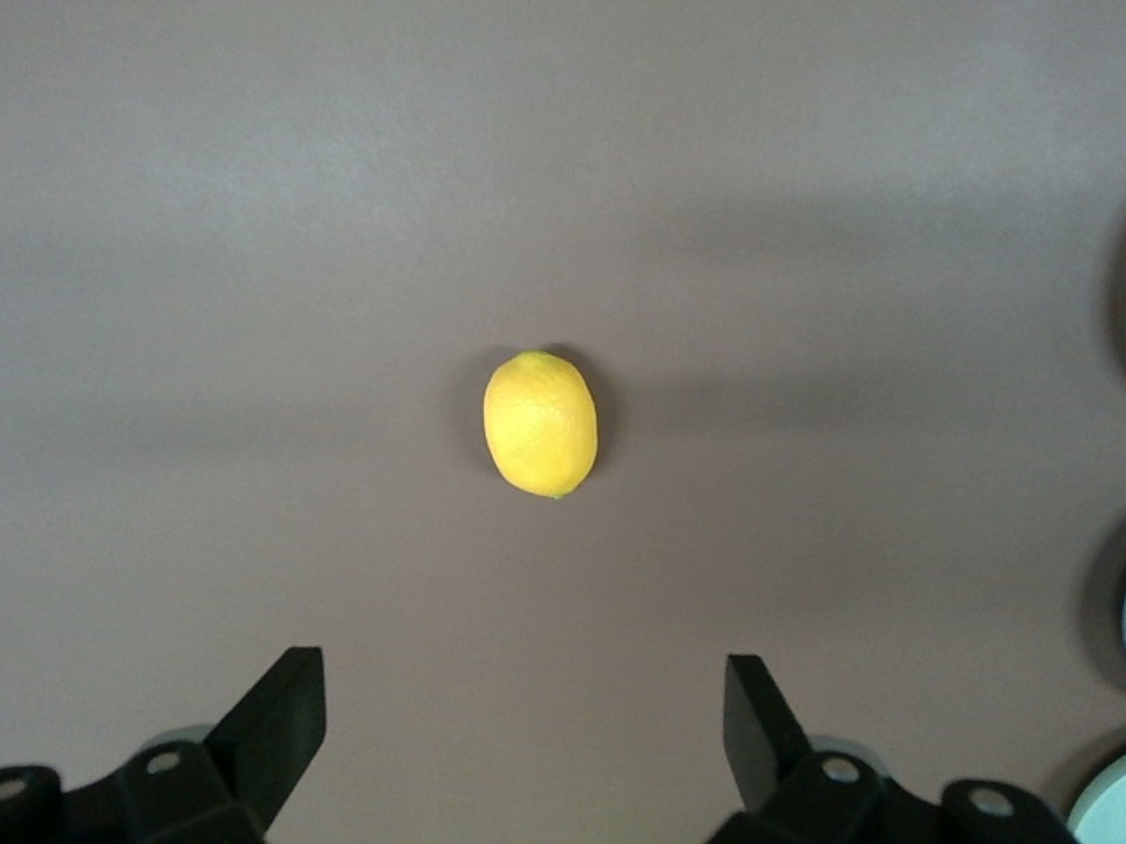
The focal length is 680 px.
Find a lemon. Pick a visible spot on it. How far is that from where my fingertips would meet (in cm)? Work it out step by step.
Where the fingertips would meet: pixel (525, 687), depth ≈ 16.4 cm
Lemon: pixel (541, 421), depth ≈ 35.9 cm
Forward = object depth − fingertip depth = 35.9 − 16.4 = 19.5 cm
Right of the fingertips ≈ -0.4 cm
Down from the fingertips ≈ -6.7 cm
Total distance = √(forward² + right² + down²) = √(19.5² + (-0.4)² + (-6.7)²) = 20.6 cm
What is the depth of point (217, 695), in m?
0.492
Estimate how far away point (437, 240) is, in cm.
38.8
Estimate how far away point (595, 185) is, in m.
0.377
